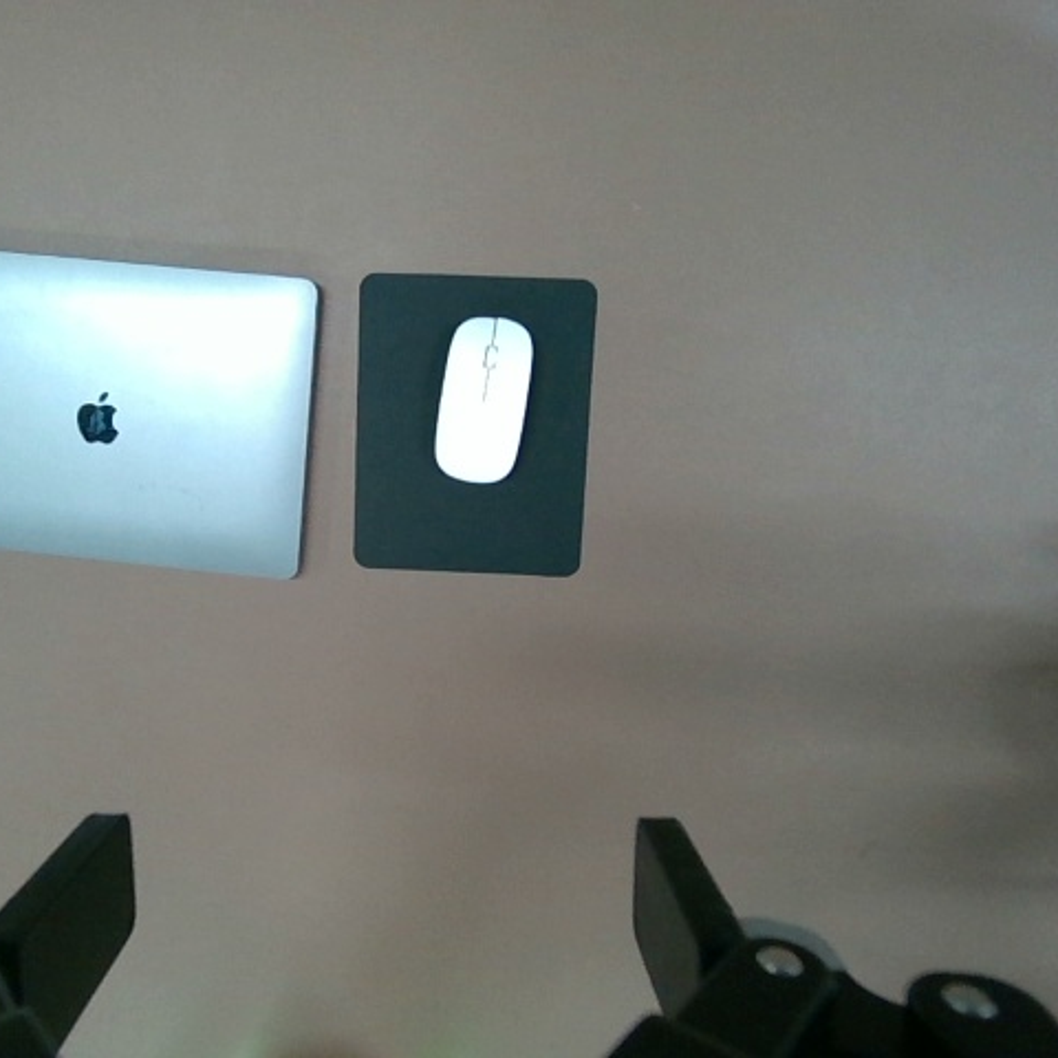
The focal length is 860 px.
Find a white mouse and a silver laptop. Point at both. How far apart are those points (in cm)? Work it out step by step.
White mouse: pixel (490, 351), depth ~ 58.0 cm
Silver laptop: pixel (93, 408), depth ~ 60.7 cm
Difference in the image plane ~ 28.3 cm
Depth difference = 60.7 - 58.0 = 2.7 cm
Straight-line distance = sqrt(difference in the image plane**2 + depth difference**2) = sqrt(28.3**2 + 2.7**2) = 28.4 cm
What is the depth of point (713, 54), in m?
0.561
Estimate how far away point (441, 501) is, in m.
0.615
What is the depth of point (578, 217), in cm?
58.1
